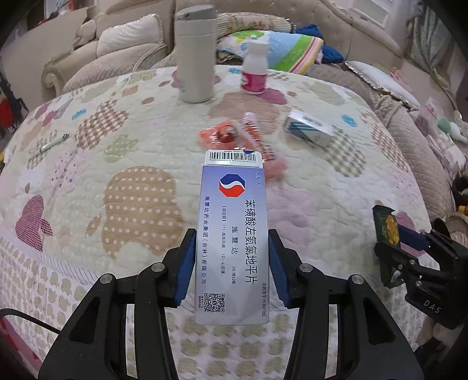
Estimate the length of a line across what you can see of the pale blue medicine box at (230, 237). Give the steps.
Real size ~ 4.5 cm
Endpoints: (196, 237), (268, 237)
Size in pixels = 268 - 196 = 72 px
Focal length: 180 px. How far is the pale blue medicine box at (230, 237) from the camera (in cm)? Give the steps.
Distance = focal length * real size / size in pixels = 180 * 4.5 / 72 = 11.2 cm
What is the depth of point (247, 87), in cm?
29.6
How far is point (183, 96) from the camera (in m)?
0.273
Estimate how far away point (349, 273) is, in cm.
15.1
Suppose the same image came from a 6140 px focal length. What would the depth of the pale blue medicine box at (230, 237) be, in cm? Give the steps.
Distance = focal length * real size / size in pixels = 6140 * 4.5 / 72 = 383.8 cm
